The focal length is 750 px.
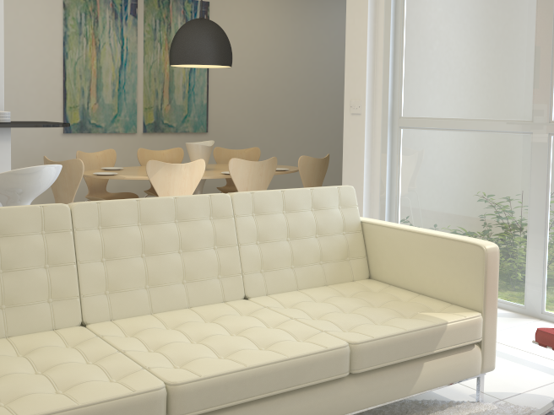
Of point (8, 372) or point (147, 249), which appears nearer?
point (8, 372)

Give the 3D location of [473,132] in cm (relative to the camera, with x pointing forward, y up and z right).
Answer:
(521, 53, 137)

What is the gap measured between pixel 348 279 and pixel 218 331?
103 cm

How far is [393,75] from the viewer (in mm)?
5762

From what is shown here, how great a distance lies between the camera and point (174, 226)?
332cm

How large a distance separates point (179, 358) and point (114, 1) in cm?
589

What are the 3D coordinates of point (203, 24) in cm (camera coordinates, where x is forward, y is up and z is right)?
(674, 168, -68)

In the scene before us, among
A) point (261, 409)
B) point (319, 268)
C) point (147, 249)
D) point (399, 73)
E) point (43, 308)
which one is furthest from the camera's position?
point (399, 73)

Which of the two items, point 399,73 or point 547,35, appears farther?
point 399,73

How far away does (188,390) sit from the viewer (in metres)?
2.47

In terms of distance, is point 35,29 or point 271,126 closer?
point 35,29

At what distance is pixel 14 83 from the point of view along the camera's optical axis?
23.8 feet

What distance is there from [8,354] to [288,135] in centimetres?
689

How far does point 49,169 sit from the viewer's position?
3.86 meters

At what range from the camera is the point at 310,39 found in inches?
369

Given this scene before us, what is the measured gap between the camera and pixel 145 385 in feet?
7.93

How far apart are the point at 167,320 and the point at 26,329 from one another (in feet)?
1.84

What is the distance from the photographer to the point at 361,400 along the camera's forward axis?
2964mm

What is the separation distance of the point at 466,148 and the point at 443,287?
1990 mm

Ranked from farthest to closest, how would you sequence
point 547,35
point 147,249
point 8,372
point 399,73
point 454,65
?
point 399,73 > point 454,65 > point 547,35 > point 147,249 > point 8,372

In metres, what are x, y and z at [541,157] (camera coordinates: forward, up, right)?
(4.79, 0.32, 1.69)

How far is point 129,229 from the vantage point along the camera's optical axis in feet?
10.5

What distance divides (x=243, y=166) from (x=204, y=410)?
3947 millimetres
